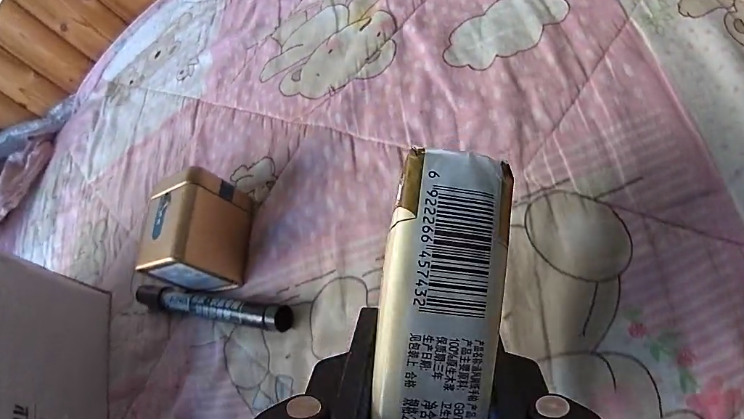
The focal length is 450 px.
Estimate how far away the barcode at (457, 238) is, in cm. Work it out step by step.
Real span ≈ 2.5 cm
Opposite edges: (452, 315), (461, 189)
Span in the image = sqrt((461 - 452)^2 + (315 - 189)^2) = 126 px
Distance = focal length * real span / span in the image = 450 * 2.5 / 126 = 8.9 cm
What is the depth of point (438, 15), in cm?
23.7
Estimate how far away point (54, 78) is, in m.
0.49
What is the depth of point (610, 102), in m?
0.17
